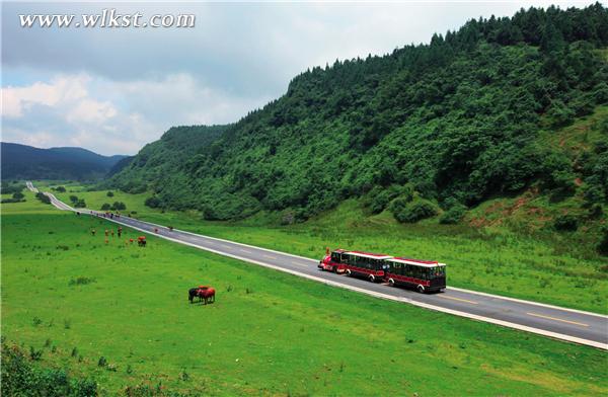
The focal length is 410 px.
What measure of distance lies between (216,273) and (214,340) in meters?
21.9

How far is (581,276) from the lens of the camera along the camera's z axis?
139 feet

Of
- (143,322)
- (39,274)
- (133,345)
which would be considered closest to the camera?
(133,345)

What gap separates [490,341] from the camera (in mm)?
25750

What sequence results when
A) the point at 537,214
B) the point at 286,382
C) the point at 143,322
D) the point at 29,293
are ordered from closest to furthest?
1. the point at 286,382
2. the point at 143,322
3. the point at 29,293
4. the point at 537,214

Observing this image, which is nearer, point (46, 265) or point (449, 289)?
point (449, 289)

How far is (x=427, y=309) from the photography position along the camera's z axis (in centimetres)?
3291

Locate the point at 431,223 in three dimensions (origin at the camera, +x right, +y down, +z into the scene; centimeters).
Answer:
(2370, 463, 7681)

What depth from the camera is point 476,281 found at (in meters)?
42.2

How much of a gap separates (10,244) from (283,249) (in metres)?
45.6

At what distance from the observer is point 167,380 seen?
19000mm

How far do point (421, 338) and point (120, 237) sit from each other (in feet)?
224

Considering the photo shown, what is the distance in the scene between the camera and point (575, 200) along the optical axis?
6169 centimetres

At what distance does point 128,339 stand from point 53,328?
5.92 metres

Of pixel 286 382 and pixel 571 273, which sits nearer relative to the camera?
pixel 286 382

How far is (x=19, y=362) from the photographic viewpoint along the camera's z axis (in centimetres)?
1798

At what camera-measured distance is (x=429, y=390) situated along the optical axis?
62.1 ft

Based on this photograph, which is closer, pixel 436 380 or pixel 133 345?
pixel 436 380

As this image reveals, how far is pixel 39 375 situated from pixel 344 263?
34674 mm

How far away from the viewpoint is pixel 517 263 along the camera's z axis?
160 ft

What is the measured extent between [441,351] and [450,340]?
2.08 metres

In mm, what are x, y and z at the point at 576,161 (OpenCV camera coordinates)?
(44596, -6062, 67562)

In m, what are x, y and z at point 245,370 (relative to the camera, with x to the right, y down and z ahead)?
(-2.95, 8.69, 20.86)
